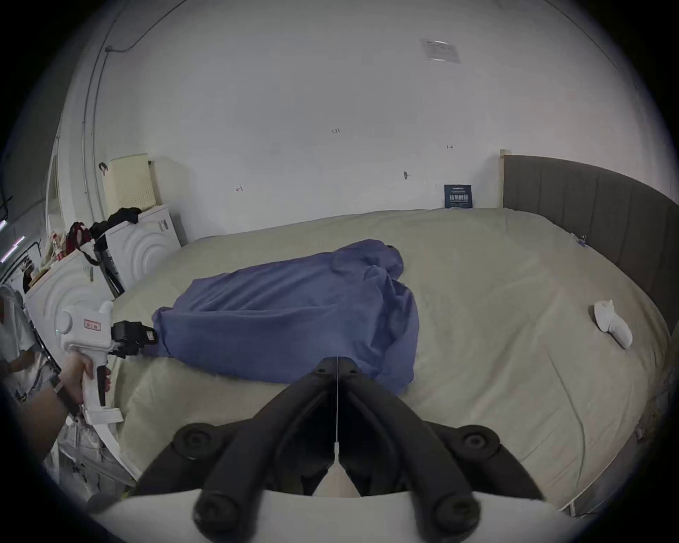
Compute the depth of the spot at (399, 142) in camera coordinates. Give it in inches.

35.6in

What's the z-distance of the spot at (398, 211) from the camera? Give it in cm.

96.0cm

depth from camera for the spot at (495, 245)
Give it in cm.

47.0cm

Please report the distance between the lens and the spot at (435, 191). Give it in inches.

39.4in

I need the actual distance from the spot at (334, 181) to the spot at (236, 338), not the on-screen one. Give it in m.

1.002m

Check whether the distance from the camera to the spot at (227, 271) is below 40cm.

No

